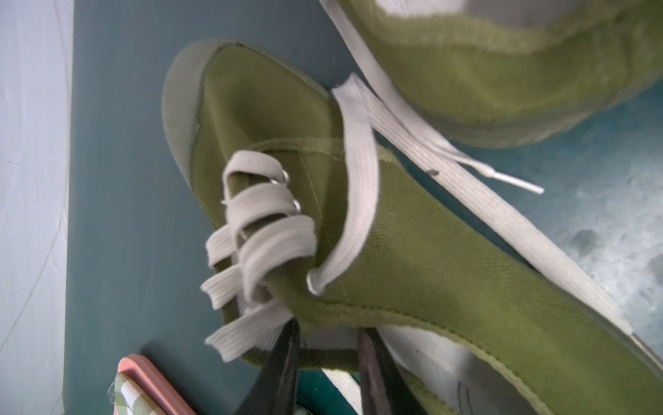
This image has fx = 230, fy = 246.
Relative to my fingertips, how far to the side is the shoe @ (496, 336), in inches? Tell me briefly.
Should be 2.5 inches to the right.
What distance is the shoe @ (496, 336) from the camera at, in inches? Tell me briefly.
Roughly 3.5 inches from the viewpoint.
